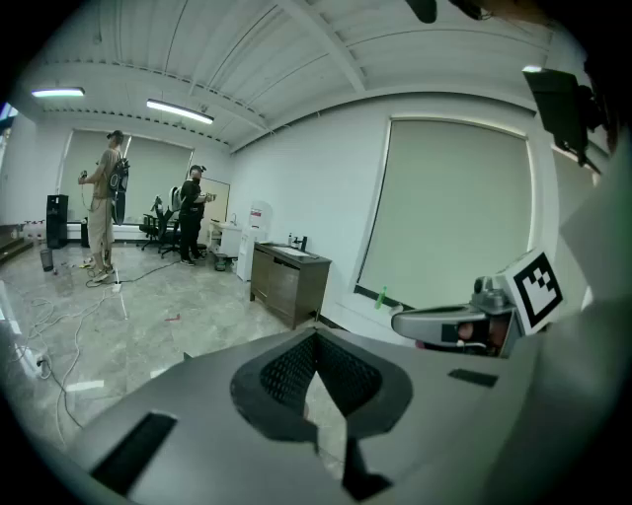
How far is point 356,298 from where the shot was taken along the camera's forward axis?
5.054 ft

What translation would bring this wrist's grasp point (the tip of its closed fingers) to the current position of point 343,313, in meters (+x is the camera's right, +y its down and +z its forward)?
(0.305, 0.588, 1.441)

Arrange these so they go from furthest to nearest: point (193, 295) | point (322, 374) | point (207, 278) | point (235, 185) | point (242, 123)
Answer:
point (235, 185), point (242, 123), point (207, 278), point (193, 295), point (322, 374)

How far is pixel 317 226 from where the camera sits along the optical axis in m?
1.751

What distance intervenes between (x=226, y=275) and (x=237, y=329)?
138.7 centimetres

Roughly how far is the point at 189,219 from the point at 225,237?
729 mm

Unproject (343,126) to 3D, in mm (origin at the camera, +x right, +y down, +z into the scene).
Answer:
(361, -1620, 1520)

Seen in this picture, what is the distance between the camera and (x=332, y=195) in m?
1.622

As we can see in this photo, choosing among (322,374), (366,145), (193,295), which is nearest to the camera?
(322,374)

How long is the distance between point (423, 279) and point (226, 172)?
494.9cm

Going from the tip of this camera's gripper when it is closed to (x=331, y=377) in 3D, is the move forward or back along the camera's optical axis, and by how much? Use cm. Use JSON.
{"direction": "back", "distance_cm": 2.6}

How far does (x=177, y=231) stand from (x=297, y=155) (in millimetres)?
2668

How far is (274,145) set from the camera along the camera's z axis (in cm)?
236.5

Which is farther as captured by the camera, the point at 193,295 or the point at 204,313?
the point at 193,295

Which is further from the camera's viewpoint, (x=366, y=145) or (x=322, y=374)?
(x=366, y=145)

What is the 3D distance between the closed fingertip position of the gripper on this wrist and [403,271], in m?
1.521

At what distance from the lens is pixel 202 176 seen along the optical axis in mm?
3135

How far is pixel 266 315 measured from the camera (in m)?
1.609

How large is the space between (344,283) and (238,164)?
393.3cm

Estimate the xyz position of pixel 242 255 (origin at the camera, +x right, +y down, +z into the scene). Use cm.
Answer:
(-118.8, 2.0, 231.4)

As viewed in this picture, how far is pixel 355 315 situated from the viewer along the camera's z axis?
146.5cm

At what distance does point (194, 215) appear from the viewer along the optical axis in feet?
6.763

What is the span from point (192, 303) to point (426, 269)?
2502 millimetres

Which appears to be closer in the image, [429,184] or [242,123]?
[429,184]

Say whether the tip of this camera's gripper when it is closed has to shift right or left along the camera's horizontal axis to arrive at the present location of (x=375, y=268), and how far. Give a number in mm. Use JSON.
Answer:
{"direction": "right", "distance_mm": 645}

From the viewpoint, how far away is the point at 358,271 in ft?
5.245

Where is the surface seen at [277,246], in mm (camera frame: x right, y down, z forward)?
(-444, -106, 1776)
